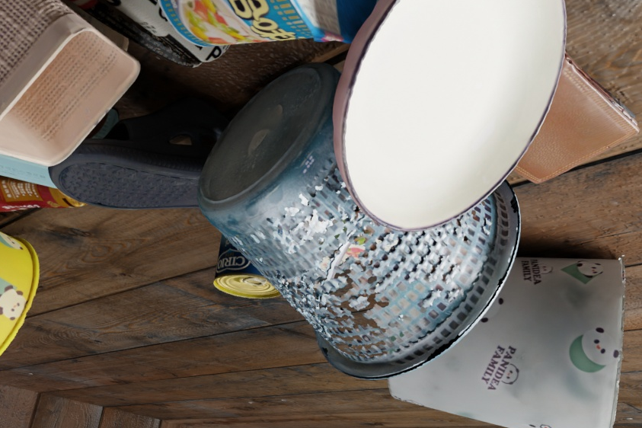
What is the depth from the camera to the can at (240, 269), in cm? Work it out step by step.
Opposite edges: (221, 237), (279, 295)
Real span across the line of sight ≈ 9.1 cm
Span in the image = sqrt((279 - 221)^2 + (295 - 237)^2) = 82 px
Focal length ≈ 700 px
Depth = focal length * real span / span in the image = 700 * 9.1 / 82 = 77.7 cm
